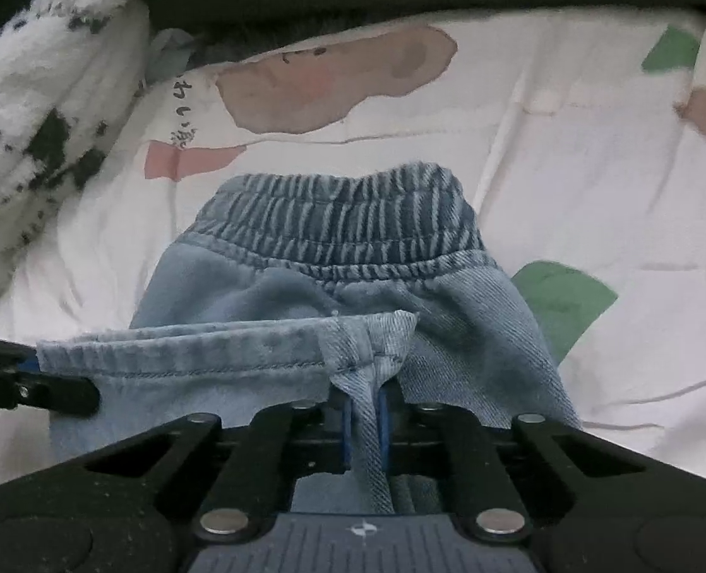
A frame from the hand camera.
pixel (119, 224) depth value: 32.5 centimetres
pixel (103, 35) range from camera: 30.4 centimetres
camera-to-pixel (473, 27) distance: 28.5 centimetres
pixel (449, 419) range from camera: 9.4 centimetres
closer one (pixel (536, 91), pixel (149, 21)): pixel (536, 91)
3D dist pixel (473, 27) to pixel (189, 50): 28.3 centimetres
